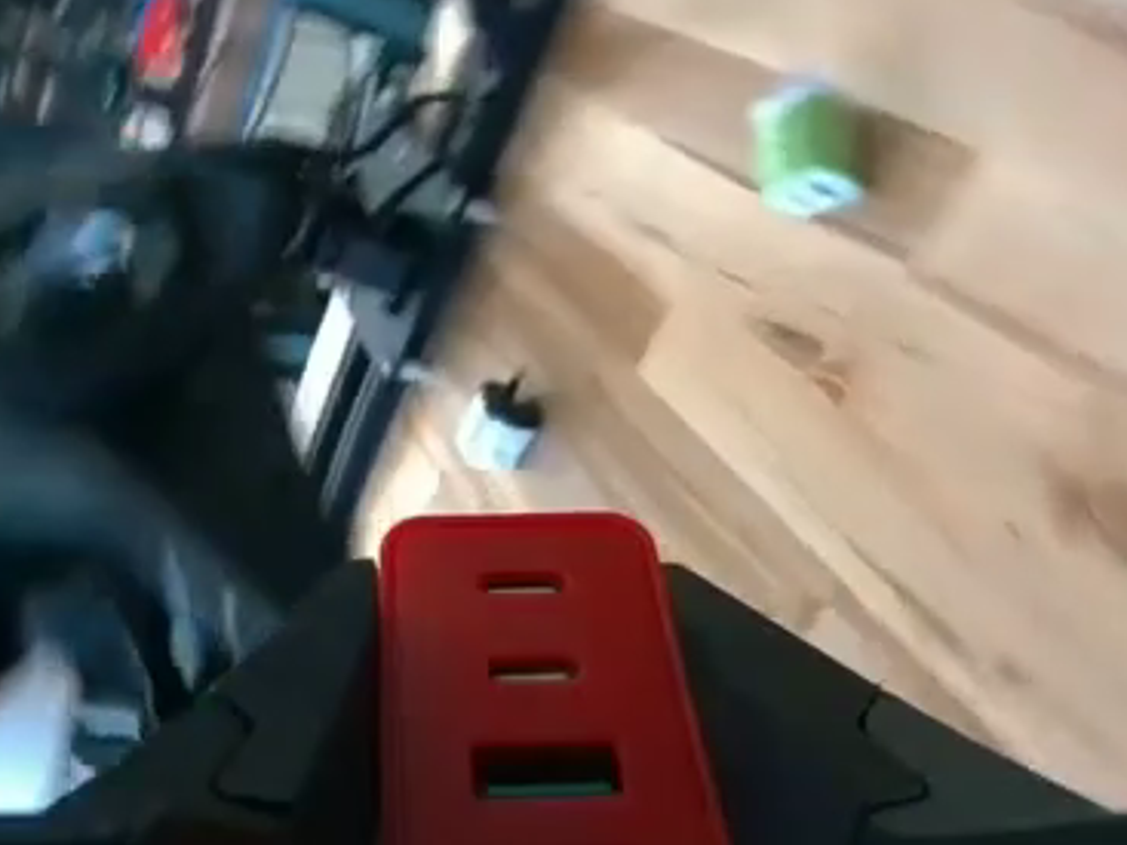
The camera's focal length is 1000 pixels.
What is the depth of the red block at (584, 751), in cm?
8.2
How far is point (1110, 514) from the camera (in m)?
0.25
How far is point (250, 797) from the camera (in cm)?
5.9
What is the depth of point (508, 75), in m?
0.57
